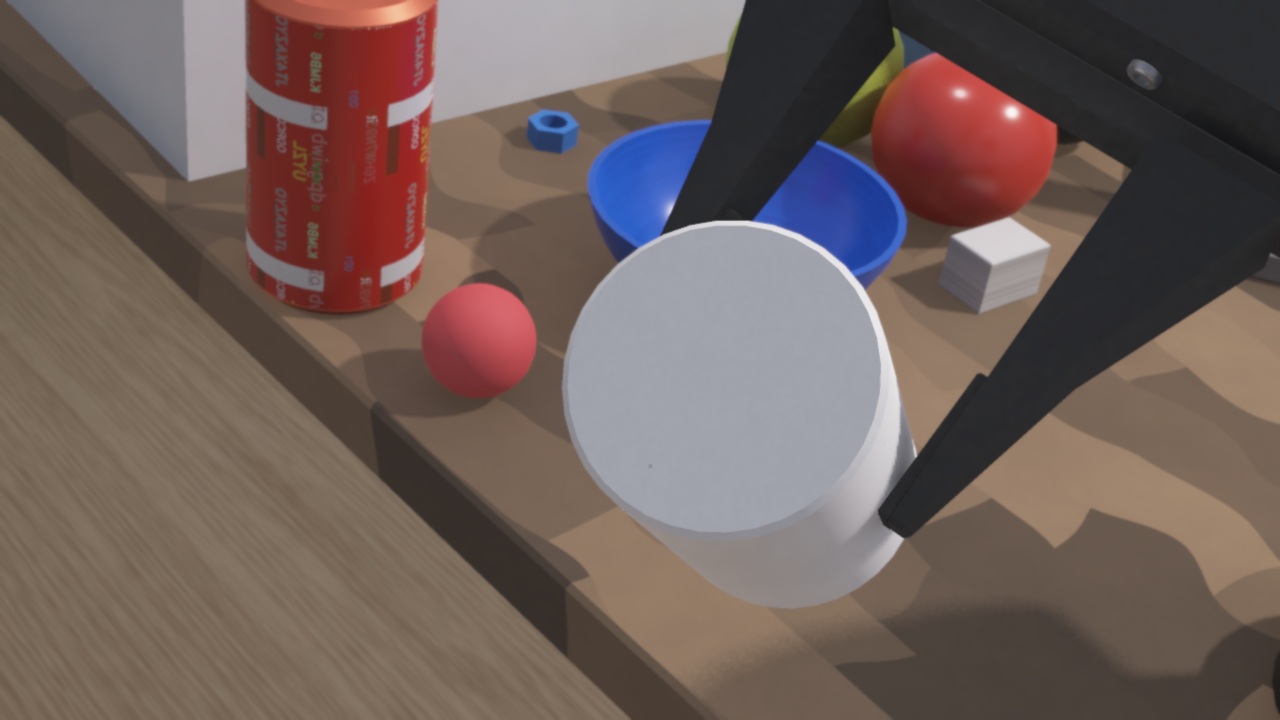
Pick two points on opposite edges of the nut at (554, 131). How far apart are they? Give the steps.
Actual span ~ 2.2 cm
Opposite edges: (527, 128), (577, 135)
Span in the image = sqrt((577 - 527)**2 + (135 - 128)**2) = 50 px
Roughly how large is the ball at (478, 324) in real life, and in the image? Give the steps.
Actual span ~ 3.9 cm
Opposite edges: (478, 284), (478, 397)
Span in the image = 397 - 284 = 113 px
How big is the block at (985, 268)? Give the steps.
Actual span ~ 4.6 cm
Opposite edges: (939, 283), (1049, 248)
Span in the image = sqrt((1049 - 939)**2 + (283 - 248)**2) = 115 px
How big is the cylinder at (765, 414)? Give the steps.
Actual span ~ 4.9 cm
Opposite edges: (604, 279), (878, 508)
Span in the image = sqrt((878 - 604)**2 + (508 - 279)**2) = 357 px
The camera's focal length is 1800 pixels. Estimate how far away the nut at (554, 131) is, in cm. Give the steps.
Distance from the camera = focal length * actual span / span in the image = 1800 * 2.2 / 50 = 79.2 cm
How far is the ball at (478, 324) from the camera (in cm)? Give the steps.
Distance from the camera = focal length * actual span / span in the image = 1800 * 3.9 / 113 = 62.1 cm
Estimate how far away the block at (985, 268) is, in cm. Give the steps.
Distance from the camera = focal length * actual span / span in the image = 1800 * 4.6 / 115 = 72.0 cm
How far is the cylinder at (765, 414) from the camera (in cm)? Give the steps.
Distance from the camera = focal length * actual span / span in the image = 1800 * 4.9 / 357 = 24.7 cm
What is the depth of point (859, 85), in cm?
28.1
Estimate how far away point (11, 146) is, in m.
2.208
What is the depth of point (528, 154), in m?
0.780
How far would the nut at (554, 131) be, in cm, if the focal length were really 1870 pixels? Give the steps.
Distance from the camera = focal length * actual span / span in the image = 1870 * 2.2 / 50 = 82.3 cm
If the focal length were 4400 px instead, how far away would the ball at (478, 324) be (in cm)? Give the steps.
Distance from the camera = focal length * actual span / span in the image = 4400 * 3.9 / 113 = 151.9 cm
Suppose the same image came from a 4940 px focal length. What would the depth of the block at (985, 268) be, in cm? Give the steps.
Distance from the camera = focal length * actual span / span in the image = 4940 * 4.6 / 115 = 197.6 cm
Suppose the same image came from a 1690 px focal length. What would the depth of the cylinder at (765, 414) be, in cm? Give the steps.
Distance from the camera = focal length * actual span / span in the image = 1690 * 4.9 / 357 = 23.2 cm
